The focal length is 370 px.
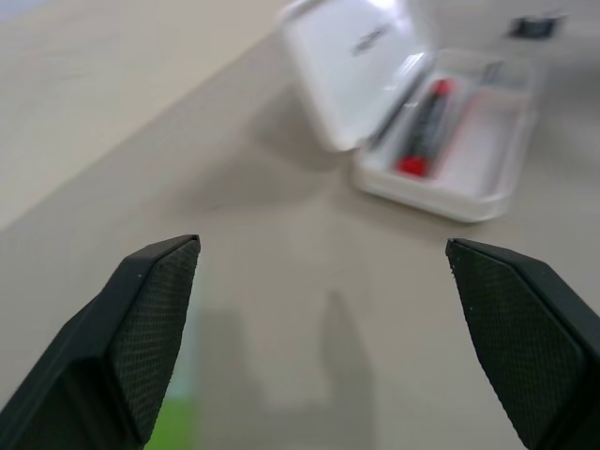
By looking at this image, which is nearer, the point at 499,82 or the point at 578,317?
the point at 578,317

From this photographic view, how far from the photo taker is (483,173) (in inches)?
9.02

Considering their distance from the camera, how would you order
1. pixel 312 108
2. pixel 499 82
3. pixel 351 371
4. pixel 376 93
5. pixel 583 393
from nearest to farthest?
pixel 583 393, pixel 351 371, pixel 312 108, pixel 376 93, pixel 499 82

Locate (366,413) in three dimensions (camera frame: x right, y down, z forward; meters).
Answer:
(0.026, 0.075, 0.145)

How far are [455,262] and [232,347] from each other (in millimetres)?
112

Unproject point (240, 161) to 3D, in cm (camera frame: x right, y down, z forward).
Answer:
(-4.1, -4.4, 25.8)

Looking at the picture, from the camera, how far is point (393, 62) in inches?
10.61

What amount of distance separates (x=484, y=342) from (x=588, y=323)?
0.99 inches

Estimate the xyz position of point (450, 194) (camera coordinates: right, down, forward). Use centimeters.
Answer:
(8.2, -1.7, 20.0)

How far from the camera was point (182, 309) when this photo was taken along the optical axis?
89 millimetres

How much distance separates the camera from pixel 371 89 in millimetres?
247

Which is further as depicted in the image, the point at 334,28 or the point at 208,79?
the point at 208,79

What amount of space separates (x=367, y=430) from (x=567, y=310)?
3.98 inches

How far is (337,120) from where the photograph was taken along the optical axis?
215mm

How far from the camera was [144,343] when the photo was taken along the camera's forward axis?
6.8 centimetres

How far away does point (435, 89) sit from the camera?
29.2cm

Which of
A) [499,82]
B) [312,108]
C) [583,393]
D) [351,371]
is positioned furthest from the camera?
[499,82]

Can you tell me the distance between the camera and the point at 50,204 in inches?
9.53

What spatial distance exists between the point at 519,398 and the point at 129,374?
7.3cm

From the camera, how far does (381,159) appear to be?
238 millimetres

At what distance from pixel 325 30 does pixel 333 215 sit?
10.6 centimetres

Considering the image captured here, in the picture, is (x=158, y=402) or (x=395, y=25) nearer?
(x=158, y=402)
